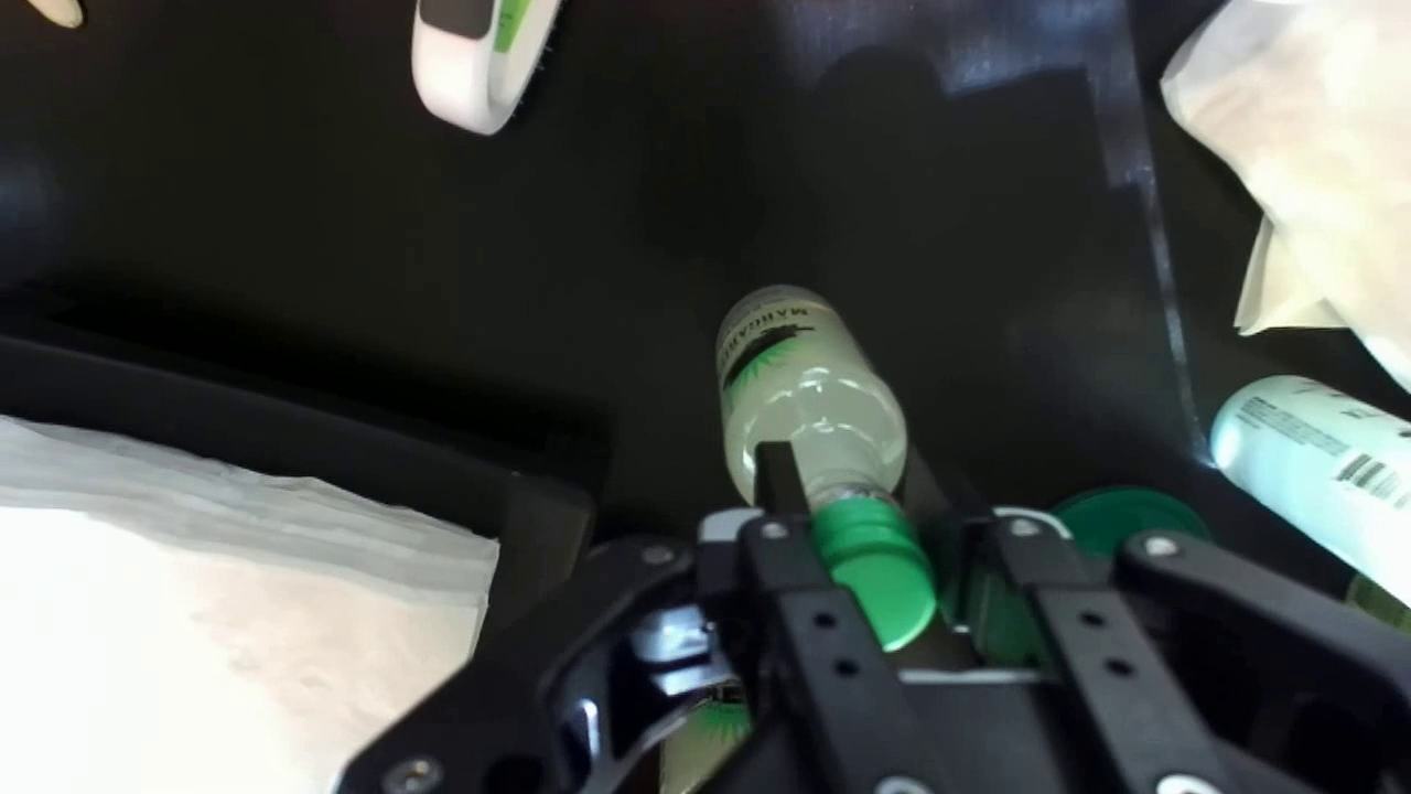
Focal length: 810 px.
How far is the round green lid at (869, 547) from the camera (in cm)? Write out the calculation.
Actual size ≈ 2.8 cm
Edge pixels: (841, 500), (919, 633)
Size in pixels = √((919 - 841)² + (633 - 500)²) = 154 px
Depth = focal length · actual size / size in pixels = 810 · 2.8 / 154 = 14.7 cm
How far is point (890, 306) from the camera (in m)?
0.30
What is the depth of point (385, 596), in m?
0.24
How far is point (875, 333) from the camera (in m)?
0.30
